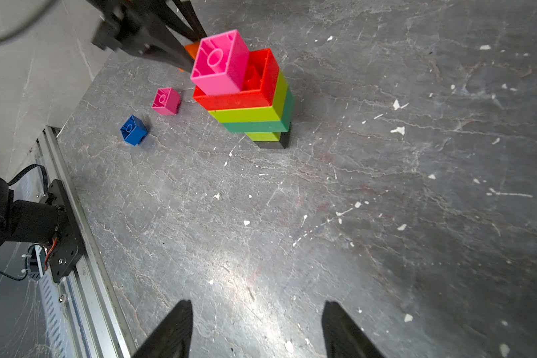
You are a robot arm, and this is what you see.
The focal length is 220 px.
Input: Say how far the blue brick @ (x=133, y=130) is from the loose pink brick @ (x=166, y=100). A rough figure will do.
Output: Around 7 cm.
Input: How far should the jaws open to grab the blue brick @ (x=133, y=130)? A rough figure will do.
Output: Around 4 cm.
